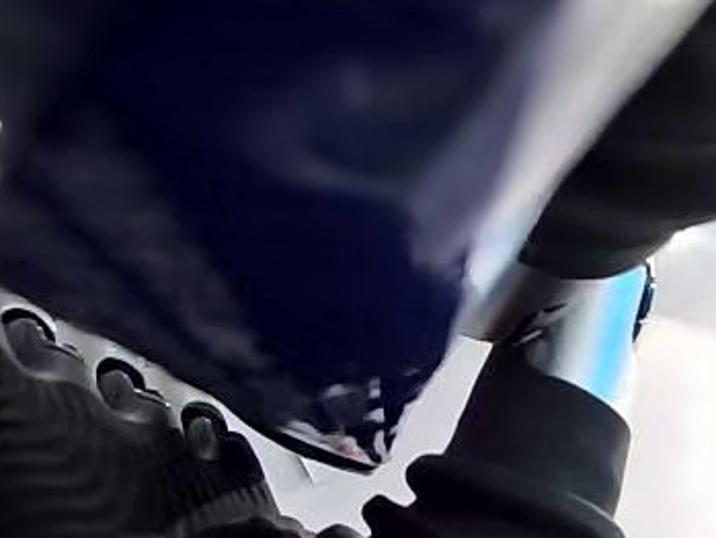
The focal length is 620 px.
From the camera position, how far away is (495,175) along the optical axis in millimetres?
122

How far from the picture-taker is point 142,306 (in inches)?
4.93

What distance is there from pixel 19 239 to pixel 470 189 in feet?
0.281

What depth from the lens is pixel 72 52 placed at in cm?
8.4

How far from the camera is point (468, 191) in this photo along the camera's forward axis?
121 mm

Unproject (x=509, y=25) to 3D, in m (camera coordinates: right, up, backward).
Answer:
(0.024, 0.039, -0.096)

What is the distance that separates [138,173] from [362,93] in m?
0.039

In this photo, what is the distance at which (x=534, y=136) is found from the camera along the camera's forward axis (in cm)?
12.1

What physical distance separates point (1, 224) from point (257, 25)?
2.48 inches

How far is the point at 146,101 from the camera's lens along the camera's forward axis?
0.295ft

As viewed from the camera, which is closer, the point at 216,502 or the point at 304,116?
the point at 304,116

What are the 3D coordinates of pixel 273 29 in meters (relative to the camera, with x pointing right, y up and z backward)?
(-0.012, 0.034, -0.085)

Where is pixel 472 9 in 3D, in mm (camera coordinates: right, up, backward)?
(17, 39, -91)

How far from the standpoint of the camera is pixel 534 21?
9.8 cm

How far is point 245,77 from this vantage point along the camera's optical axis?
8.9 centimetres

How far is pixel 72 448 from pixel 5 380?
16 millimetres

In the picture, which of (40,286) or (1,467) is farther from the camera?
(40,286)

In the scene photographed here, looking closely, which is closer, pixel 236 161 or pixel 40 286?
pixel 236 161

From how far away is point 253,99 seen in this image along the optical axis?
0.302 ft

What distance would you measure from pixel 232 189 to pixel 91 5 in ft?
0.117
